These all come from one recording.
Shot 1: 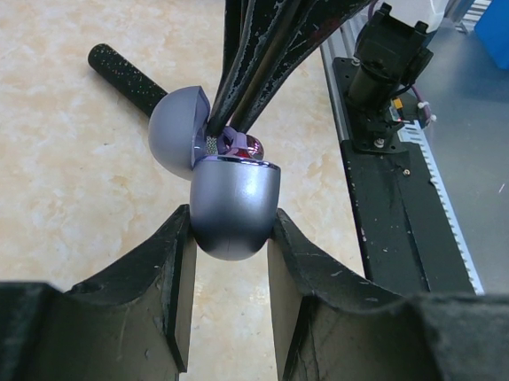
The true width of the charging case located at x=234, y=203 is 0.025m.
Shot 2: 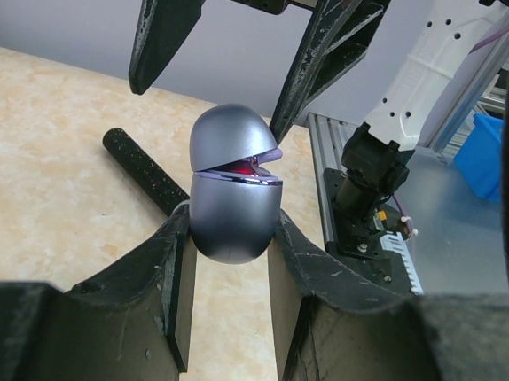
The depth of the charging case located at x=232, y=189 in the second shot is 0.104m.
